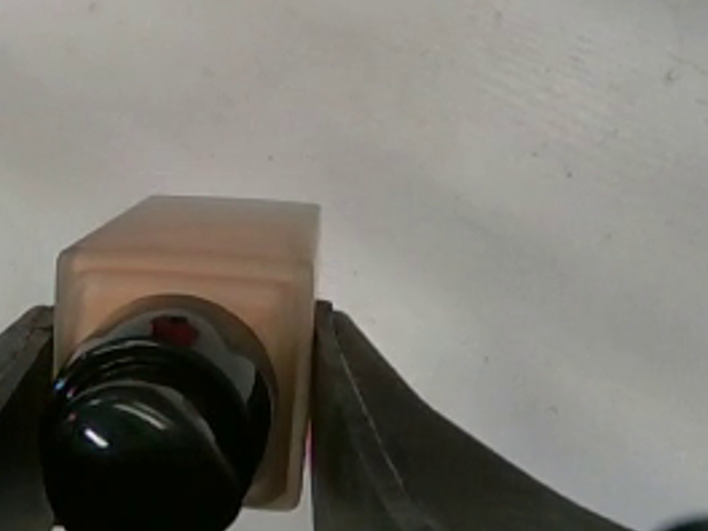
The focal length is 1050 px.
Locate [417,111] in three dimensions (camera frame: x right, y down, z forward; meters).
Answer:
(0.020, -0.052, 0.356)

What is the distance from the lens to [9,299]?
18.85 inches

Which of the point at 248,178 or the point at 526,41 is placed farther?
the point at 248,178

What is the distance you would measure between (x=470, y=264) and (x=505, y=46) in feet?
0.235

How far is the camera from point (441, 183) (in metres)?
0.343

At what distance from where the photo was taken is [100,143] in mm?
463

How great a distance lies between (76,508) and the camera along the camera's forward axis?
0.101 m

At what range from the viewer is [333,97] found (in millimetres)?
381

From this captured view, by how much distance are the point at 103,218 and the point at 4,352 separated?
1.119 ft

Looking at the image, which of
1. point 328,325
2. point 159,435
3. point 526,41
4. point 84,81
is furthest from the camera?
point 84,81

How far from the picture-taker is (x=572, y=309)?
30.4 cm

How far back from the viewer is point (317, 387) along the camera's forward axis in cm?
12.7

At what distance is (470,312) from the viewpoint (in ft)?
1.062

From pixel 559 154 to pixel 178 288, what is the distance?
0.703ft

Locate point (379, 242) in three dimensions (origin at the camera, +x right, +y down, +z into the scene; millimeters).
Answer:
(8, -8, 352)

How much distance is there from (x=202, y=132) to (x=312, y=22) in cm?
6.5

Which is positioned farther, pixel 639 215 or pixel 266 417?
pixel 639 215

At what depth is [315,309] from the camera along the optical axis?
14.0cm

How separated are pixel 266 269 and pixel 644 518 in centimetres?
18.5

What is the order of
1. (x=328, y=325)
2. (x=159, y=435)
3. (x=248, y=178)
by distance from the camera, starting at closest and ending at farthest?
(x=159, y=435) < (x=328, y=325) < (x=248, y=178)

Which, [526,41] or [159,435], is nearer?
[159,435]

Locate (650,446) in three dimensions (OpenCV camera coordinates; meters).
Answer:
(0.075, 0.046, 0.281)

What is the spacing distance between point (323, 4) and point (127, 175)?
0.116 m
